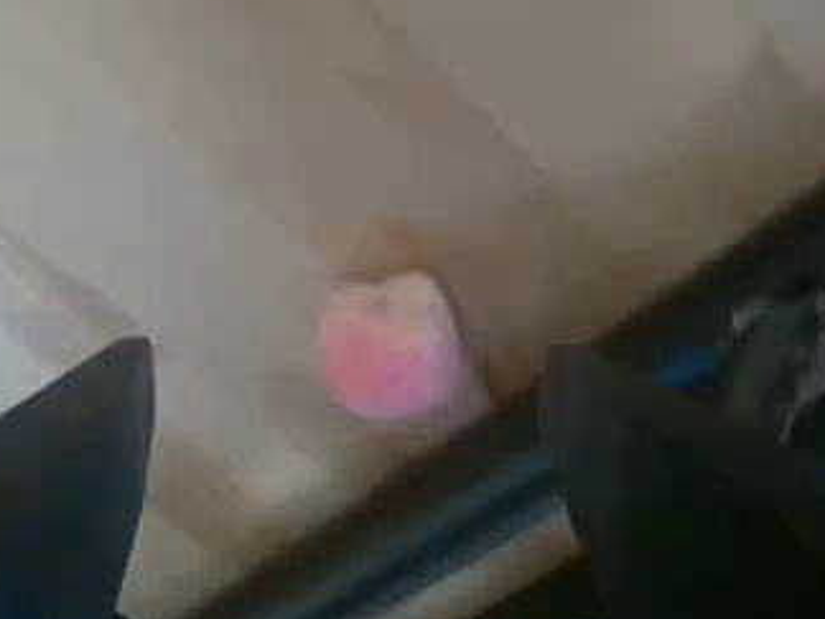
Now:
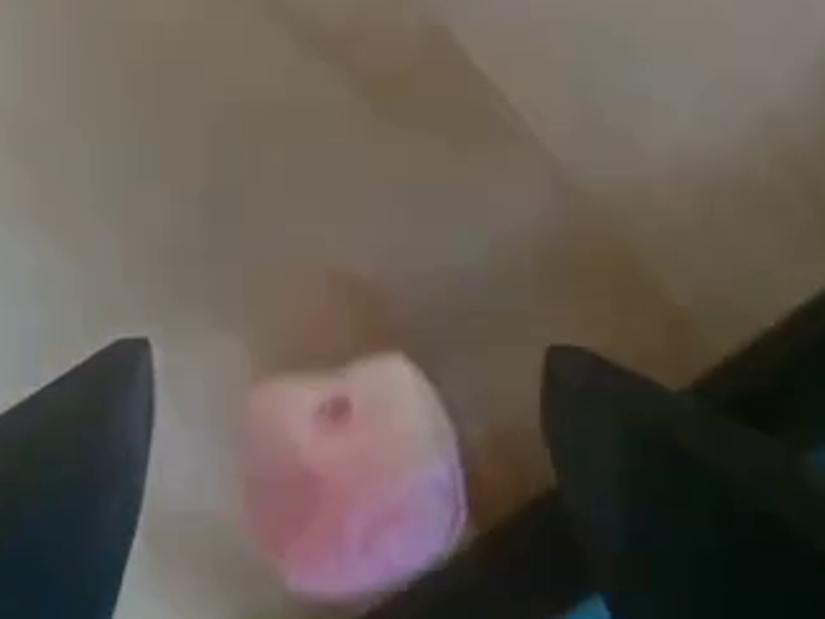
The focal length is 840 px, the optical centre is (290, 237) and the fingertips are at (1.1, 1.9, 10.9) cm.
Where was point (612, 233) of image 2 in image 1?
[569, 207]
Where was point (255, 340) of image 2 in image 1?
[329, 261]
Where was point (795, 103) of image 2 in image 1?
[689, 125]
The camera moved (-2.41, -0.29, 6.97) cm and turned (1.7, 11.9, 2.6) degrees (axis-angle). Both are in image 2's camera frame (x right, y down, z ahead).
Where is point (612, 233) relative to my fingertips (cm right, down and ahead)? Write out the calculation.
Match in image 1: (569, 207)
Lens distortion: small
Corrected for the turn = (569, 207) rotated by (-1.7, -11.9, -2.6) degrees = (384, 225)
Parallax in x = 384 - 612 = -228 px
Pixels from centre = 384 - 290 = 94 px
Depth = (focal length × move right - pixels from centre × move ahead) / parallax = (840 × (-2.41) - 94 × 6.97) / (-228) = (-2024.4 - 655.18) / (-228) = -2679.58 / (-228) = 11.8 cm
Right of the camera = (x - centre x) × depth / focal length = (612 - 290) × 11.8 / 840 = 4.5 cm
Down from the camera = (y - centre y) × depth / focal length = (233 - 237) × 11.8 / 840 = -0.1 cm
Offset = (right, down, depth) - fingertips = (4.5, -0.1, 11.8) - (1.1, 1.9, 10.9) = (3.4, -2.0, 0.9) cm
If I closed now, would that point be between the fingertips? no
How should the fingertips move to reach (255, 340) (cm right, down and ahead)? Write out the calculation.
Match in image 1: (329, 261)
Lens distortion: small
Corrected for the turn = (329, 261) rotated by (-1.7, -11.9, -2.6) degrees = (155, 289)
Parallax in x = 155 - 255 = -100 px
Pixels from centre = 155 - 290 = -135 px
Depth = (focal length × move right - pixels from centre × move ahead) / parallax = (840 × (-2.41) - (-135) × 6.97) / (-100) = (-2024.4 - (-940.95)) / (-100) = -1083.45 / (-100) = 10.8 cm
Right of the camera = (x - centre x) × depth / focal length = (255 - 290) × 10.8 / 840 = -0.5 cm
Down from the camera = (y - centre y) × depth / focal length = (340 - 237) × 10.8 / 840 = 1.3 cm
Offset = (right, down, depth) - fingertips = (-0.5, 1.3, 10.8) - (1.1, 1.9, 10.9) = (-1.6, -0.6, -0.1) cm
If I closed now, would that point be between the fingertips? yes
